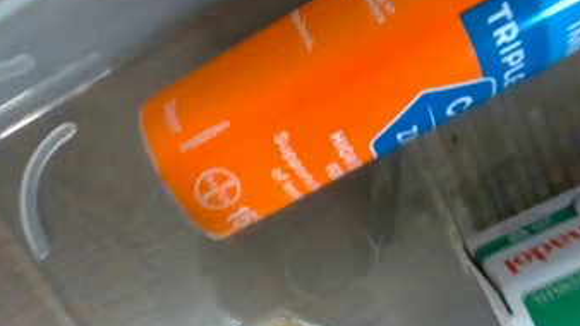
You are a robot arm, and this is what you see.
Estimate the camera's range to the spot at (146,280).
A) 5.0 inches B) 2.9 inches
A) 5.0 inches
At what distance from the camera does the spot at (539,115) appear?
A) 2.5 inches B) 8.4 inches C) 4.6 inches
C) 4.6 inches
Which one's further back, the spot at (40,144) or the spot at (337,169)?
A) the spot at (337,169) B) the spot at (40,144)
B) the spot at (40,144)
The spot at (392,88) further away than the spot at (524,210)?
A) Yes B) No
B) No
Find the depth of the spot at (390,242).
A) 4.9 inches B) 3.0 inches
A) 4.9 inches
